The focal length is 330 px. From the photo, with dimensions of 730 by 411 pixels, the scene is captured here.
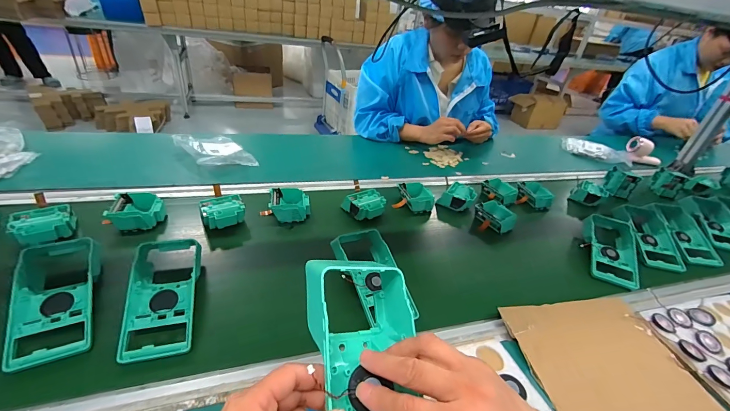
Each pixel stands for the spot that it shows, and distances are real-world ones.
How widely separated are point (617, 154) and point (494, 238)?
0.774 meters

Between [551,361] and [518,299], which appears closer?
[551,361]

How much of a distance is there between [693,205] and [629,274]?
44.0 cm

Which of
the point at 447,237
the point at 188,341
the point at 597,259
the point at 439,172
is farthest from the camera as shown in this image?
the point at 439,172

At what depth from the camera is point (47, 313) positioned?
440 millimetres

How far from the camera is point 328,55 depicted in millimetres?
2635

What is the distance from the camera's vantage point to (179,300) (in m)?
0.471

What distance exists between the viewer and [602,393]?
18.12 inches

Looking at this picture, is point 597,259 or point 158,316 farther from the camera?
point 597,259

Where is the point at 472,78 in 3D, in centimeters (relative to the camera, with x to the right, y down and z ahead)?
(35.4, -42.0, 109.5)

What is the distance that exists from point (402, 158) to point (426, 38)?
1.249ft

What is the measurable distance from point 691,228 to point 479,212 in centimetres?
55.4

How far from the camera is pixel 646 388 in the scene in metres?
0.470

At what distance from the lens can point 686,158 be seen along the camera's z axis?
1178 mm

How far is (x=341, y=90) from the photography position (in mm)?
2452

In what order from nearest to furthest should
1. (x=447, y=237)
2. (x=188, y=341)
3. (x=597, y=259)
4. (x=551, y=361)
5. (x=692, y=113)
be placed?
(x=188, y=341)
(x=551, y=361)
(x=597, y=259)
(x=447, y=237)
(x=692, y=113)

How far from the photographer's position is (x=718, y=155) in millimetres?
1511

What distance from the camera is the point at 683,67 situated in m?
1.441

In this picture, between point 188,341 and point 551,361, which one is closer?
point 188,341

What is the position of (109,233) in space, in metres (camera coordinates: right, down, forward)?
(-0.461, 0.051, 0.598)

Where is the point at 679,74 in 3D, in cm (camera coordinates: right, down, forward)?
(137.4, -57.4, 144.7)

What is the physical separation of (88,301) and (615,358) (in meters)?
0.760

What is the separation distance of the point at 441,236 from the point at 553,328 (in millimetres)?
356
